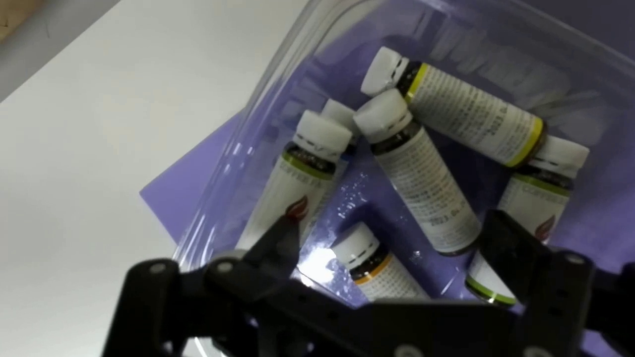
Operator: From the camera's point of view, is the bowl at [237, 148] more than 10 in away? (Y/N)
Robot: N.
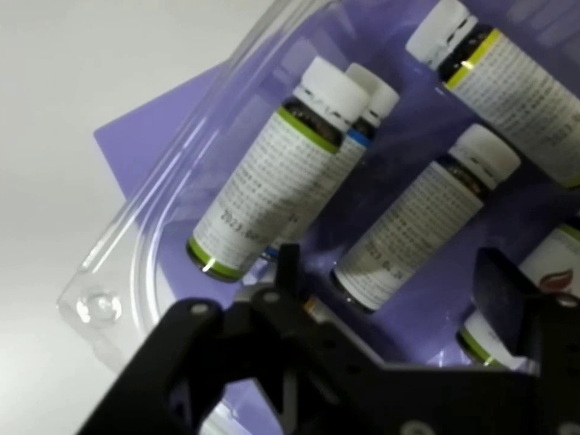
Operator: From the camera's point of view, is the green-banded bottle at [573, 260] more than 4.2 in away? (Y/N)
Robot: Y.
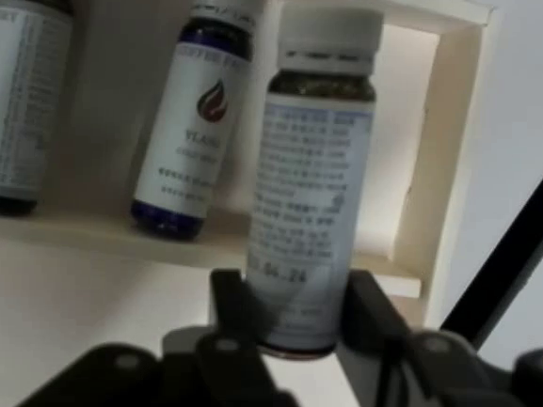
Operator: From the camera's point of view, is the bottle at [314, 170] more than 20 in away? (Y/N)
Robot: N.
